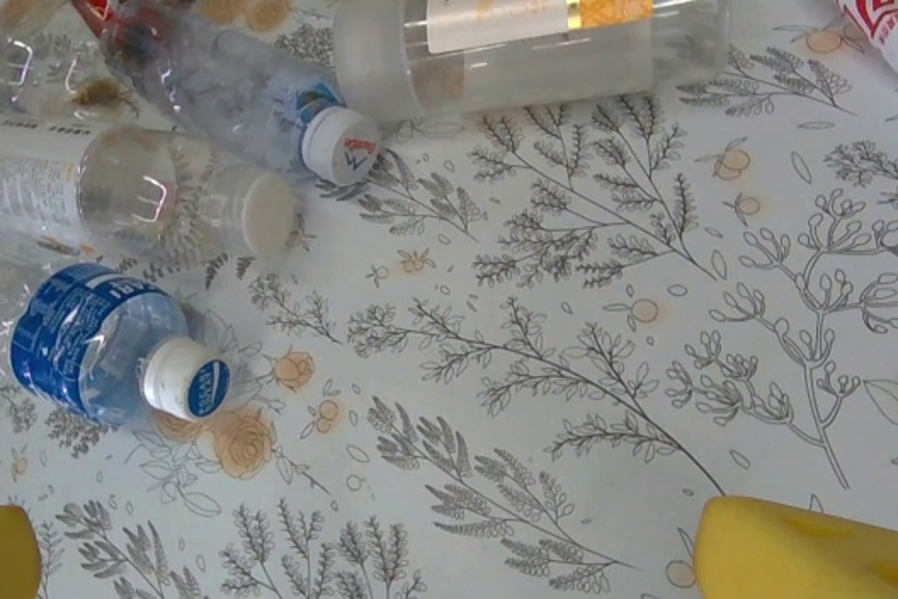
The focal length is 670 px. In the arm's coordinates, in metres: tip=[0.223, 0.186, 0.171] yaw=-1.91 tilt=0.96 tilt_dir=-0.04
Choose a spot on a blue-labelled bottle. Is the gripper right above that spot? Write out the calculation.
Blue-labelled bottle: pixel (90, 337)
Going straight down, the gripper lands at: (544, 578)
Error right in the picture ≈ -0.156 m
Error up in the picture ≈ 0.090 m
Picture right, in the arm's axes = (cos(yaw), sin(yaw)) = (cos(-1.91), sin(-1.91)) = (-0.333, -0.943)
Picture up, in the arm's axes = (-sin(yaw), cos(yaw)) = (0.943, -0.333)
Move = error right * picture right + error up * picture up = -0.156 * (-0.333, -0.943) + 0.090 * (0.943, -0.333) = (0.137, 0.117) m
Goal = tip + move = (0.223, 0.186) + (0.137, 0.117) = (0.360, 0.303) m
Length of the move = sqrt(0.137^2 + 0.117^2) = 0.180 m
Lined up (within 0.02 m)? 0.180 >= 0.02, so no
